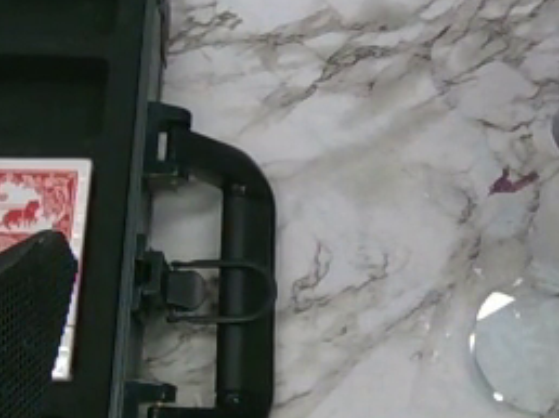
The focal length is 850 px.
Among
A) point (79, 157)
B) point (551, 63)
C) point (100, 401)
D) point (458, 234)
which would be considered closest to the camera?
point (100, 401)

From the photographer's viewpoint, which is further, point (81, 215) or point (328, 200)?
point (328, 200)

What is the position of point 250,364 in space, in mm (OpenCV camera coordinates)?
(-12, 66, 371)

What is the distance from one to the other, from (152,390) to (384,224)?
139 mm

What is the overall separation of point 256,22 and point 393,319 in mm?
176

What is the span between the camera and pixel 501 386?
384mm

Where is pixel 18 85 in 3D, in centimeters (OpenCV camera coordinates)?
(-11.9, -5.7, 39.9)

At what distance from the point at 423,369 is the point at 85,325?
15.1cm

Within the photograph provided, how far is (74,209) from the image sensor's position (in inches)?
13.96

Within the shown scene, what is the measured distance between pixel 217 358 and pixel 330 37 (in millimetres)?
183

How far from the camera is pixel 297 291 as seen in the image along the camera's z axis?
403 millimetres

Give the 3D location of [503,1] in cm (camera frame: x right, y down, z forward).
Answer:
(12.6, -11.7, 46.2)

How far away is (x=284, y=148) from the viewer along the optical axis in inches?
16.91

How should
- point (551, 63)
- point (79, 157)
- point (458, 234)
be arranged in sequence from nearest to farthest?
point (79, 157)
point (458, 234)
point (551, 63)

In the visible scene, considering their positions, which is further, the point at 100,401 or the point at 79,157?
the point at 79,157

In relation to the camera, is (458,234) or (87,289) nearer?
(87,289)

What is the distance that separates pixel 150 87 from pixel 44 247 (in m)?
0.258

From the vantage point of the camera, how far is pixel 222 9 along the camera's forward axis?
0.460m

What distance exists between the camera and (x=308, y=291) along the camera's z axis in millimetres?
403

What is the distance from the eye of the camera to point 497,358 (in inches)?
15.29

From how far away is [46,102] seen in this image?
0.395 m

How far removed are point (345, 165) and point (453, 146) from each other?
0.057 meters

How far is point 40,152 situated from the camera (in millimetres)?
366
